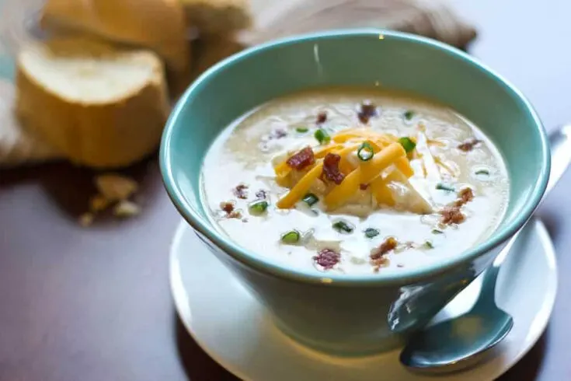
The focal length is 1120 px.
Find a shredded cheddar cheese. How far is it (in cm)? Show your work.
Location: (350, 169)
Edge pixels: (280, 184), (414, 139)
Size in pixels = sqrt((414 - 280)^2 + (184 - 139)^2) = 141 px
Physical size ≈ 5.4 cm
Distance from the camera = focal length * physical size / size in pixels = 1120 * 5.4 / 141 = 42.9 cm
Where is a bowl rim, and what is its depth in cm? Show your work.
Location: (327, 277)
Edge pixels: (162, 171), (548, 177)
Size in pixels = sqrt((548 - 162)^2 + (177 - 171)^2) = 386 px
Physical size ≈ 13.3 cm
Distance from the camera = focal length * physical size / size in pixels = 1120 * 13.3 / 386 = 38.6 cm
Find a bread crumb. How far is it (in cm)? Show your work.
Location: (116, 187)
Edge pixels: (95, 183), (137, 189)
Size in pixels = sqrt((137 - 95)^2 + (189 - 183)^2) = 42 px
Physical size ≈ 2.0 cm
Distance from the camera = focal length * physical size / size in pixels = 1120 * 2.0 / 42 = 53.3 cm
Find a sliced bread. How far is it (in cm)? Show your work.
Location: (92, 99)
Edge pixels: (16, 74), (162, 125)
Size in pixels = sqrt((162 - 16)^2 + (125 - 74)^2) = 155 px
Physical size ≈ 7.7 cm
Distance from the camera = focal length * physical size / size in pixels = 1120 * 7.7 / 155 = 55.6 cm
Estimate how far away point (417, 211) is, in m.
0.43
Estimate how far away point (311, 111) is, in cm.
49.4
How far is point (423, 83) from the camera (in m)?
0.49
